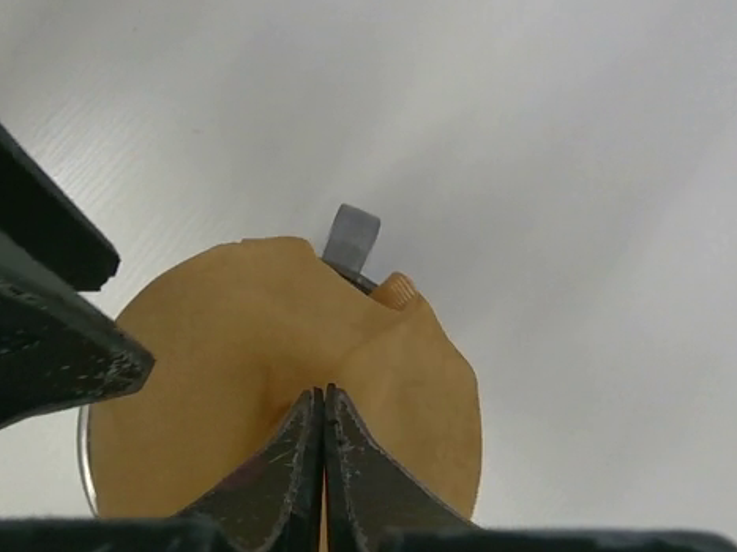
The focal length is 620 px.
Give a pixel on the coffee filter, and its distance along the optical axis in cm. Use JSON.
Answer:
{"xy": [231, 346], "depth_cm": 16.1}

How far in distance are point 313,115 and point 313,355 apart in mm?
241

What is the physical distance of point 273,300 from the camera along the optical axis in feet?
0.533

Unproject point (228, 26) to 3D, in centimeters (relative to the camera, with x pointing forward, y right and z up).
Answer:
(36.7, -8.2, 14.6)

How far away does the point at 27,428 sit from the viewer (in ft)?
1.170

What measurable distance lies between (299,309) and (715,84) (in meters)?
0.346

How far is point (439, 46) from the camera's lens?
378 mm

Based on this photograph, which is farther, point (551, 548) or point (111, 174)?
point (111, 174)

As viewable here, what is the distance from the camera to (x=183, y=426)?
16.1 cm

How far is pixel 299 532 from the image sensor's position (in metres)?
0.068

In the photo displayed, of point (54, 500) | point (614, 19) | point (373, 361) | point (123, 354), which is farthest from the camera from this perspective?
point (614, 19)

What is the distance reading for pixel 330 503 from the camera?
80 mm

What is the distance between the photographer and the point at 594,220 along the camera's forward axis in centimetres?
38.5

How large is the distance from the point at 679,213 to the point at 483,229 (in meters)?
0.122

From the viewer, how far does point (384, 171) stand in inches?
14.76

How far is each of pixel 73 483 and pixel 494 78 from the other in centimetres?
35.3

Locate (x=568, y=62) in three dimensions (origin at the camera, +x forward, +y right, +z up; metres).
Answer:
(0.384, 0.120, 0.127)

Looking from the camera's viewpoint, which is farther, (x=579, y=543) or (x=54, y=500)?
(x=54, y=500)
